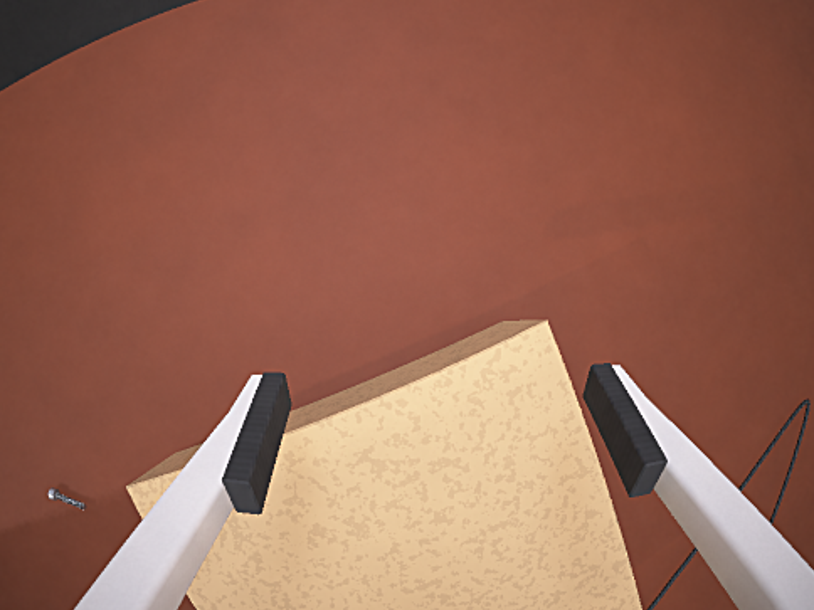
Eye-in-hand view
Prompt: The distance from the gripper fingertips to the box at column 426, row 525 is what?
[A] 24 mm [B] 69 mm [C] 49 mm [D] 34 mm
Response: [B]

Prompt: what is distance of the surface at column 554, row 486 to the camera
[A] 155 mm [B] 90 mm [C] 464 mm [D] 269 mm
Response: [A]

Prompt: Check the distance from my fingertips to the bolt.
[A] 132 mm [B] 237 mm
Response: [B]

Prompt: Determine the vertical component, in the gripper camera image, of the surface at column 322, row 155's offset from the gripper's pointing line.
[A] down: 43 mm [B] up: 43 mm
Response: [B]

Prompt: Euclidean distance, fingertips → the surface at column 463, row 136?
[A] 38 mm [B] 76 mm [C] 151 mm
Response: [C]

